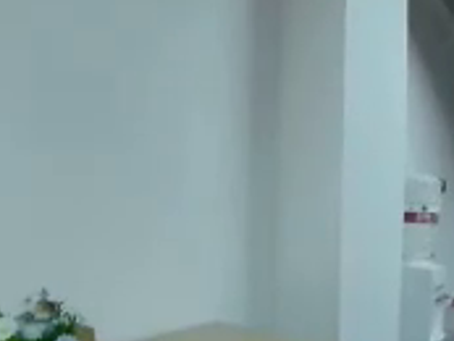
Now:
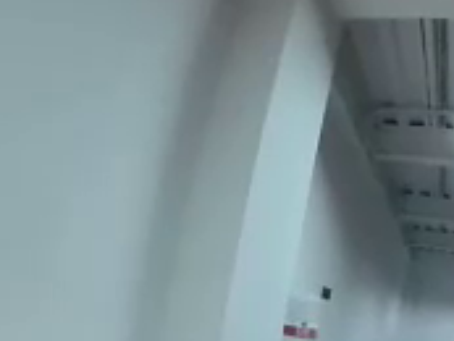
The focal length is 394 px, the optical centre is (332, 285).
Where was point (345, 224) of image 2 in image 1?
[449, 110]
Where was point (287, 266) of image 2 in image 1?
[397, 148]
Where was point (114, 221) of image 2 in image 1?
[208, 103]
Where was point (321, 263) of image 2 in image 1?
[431, 149]
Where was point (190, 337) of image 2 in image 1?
[307, 218]
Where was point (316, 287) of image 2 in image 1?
[430, 172]
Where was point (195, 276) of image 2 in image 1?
[303, 154]
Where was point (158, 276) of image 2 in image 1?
[265, 161]
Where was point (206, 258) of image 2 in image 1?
[311, 133]
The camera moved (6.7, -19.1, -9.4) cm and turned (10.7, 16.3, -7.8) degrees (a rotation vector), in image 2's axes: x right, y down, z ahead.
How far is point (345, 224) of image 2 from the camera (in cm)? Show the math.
Same point in image 1: (449, 110)
Lens distortion: too large to triangulate
Depth ≈ 324.6 cm
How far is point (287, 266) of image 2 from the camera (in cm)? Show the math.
Same point in image 1: (397, 148)
Lens distortion: too large to triangulate
Depth ≈ 165.3 cm
